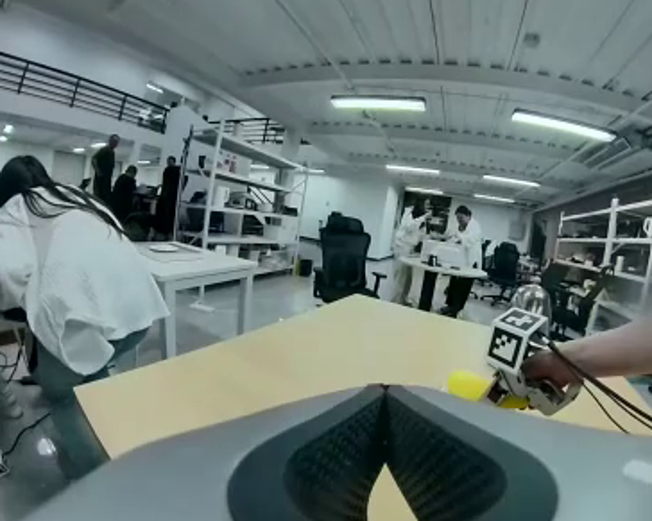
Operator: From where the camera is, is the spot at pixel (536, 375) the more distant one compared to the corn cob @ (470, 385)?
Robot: nope
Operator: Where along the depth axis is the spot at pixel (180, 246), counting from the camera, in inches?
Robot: I'd say 63.1in.
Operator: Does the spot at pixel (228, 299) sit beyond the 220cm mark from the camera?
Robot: yep
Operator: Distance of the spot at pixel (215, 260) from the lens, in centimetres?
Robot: Looks like 140.4cm.
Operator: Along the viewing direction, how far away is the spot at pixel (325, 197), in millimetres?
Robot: Its depth is about 5271mm.
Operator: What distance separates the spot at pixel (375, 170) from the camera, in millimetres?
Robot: The spot at pixel (375, 170) sits about 4845mm away.
